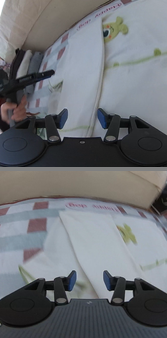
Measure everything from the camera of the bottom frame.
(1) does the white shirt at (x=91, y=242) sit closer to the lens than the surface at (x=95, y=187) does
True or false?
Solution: True.
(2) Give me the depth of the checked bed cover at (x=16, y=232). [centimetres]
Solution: It's roughly 26.3 centimetres from the lens.
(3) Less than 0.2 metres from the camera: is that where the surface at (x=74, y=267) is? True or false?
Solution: False.
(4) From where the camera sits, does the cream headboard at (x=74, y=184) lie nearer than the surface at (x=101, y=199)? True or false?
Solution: True.
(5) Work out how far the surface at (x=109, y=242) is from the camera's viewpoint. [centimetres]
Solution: 30.1 centimetres or so.
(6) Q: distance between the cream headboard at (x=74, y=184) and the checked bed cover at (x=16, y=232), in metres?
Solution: They're about 0.336 metres apart.
